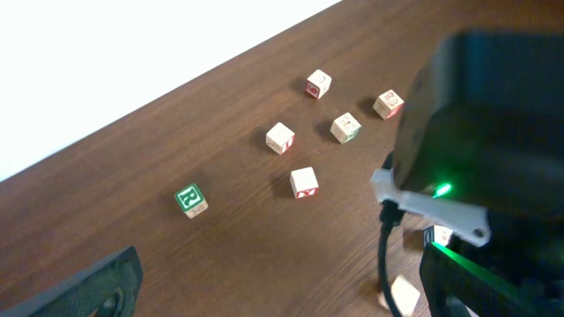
How far back from the lens is the green-faced block located at (190, 199)?
37.1 cm
To center the gripper on the green-faced block located at (190, 199), go left or right?
Left
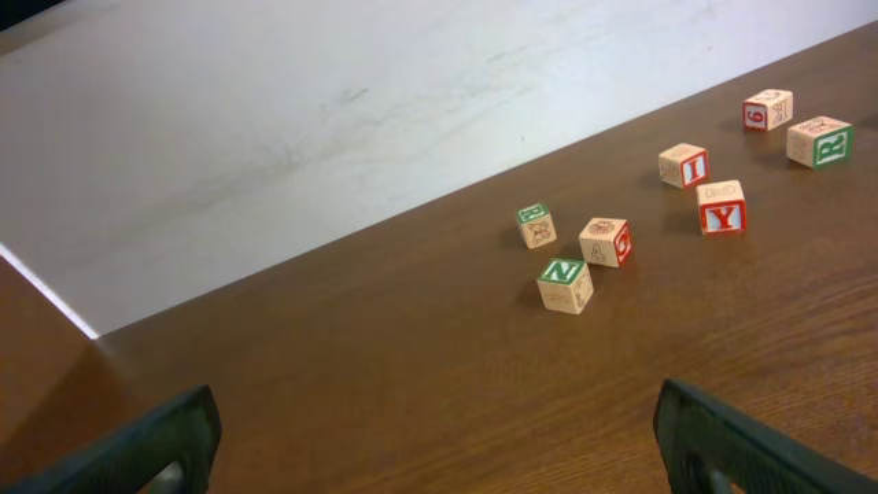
How far back from the lens is the green-printed block located at (563, 272)?
34.3 cm
To center the gripper on the green-printed block located at (563, 272), go left or right?
Right
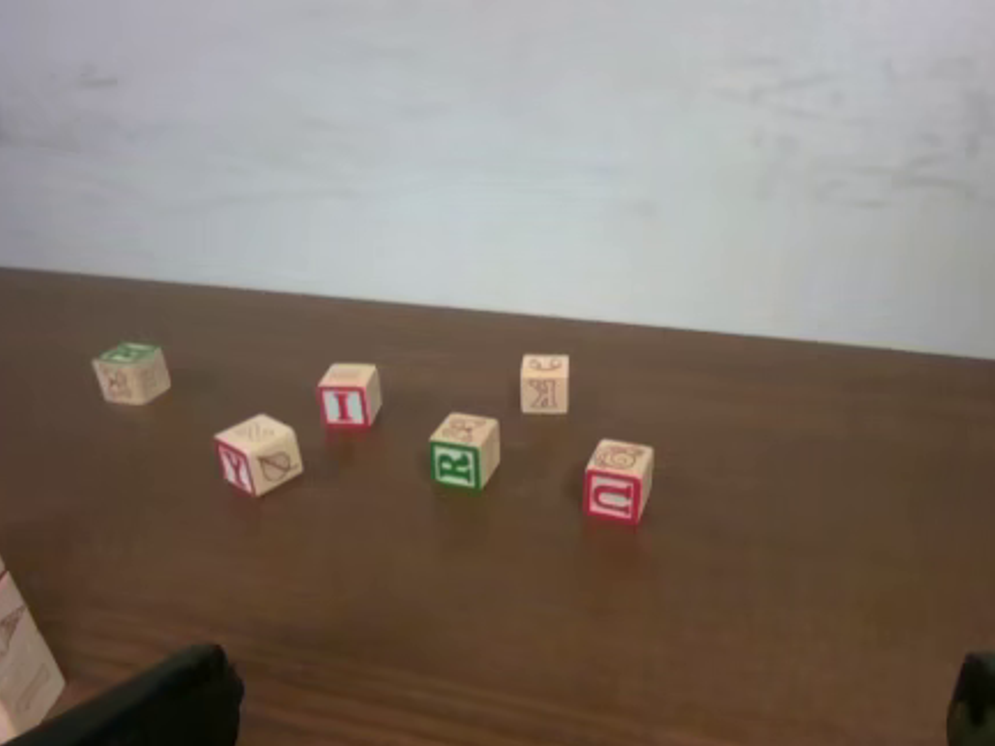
How far back from the lens is the plain-looking pale block located at (261, 461)?
40.0 cm
To center the gripper on the plain-looking pale block located at (261, 461), go left or right?
Left
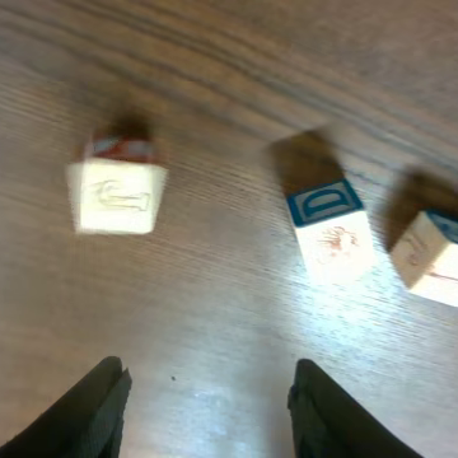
How far back from the lens is the plain-looking pale block located at (445, 261)?
18.1 cm
To center the gripper on the blue-topped block located at (330, 201), go left or right?
Right
